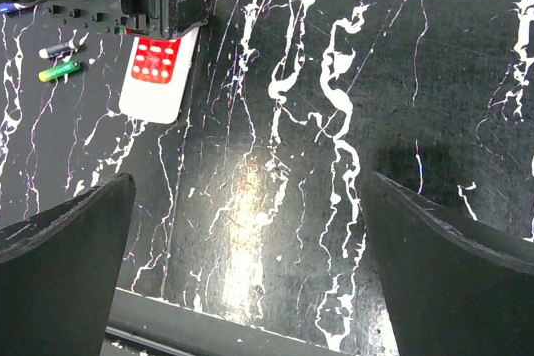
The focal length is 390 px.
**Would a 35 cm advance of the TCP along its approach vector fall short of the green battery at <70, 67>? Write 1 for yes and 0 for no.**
0

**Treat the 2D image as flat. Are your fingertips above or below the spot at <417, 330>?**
above

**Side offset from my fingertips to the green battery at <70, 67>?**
left: 0.169 m

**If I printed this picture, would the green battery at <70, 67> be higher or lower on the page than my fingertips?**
higher

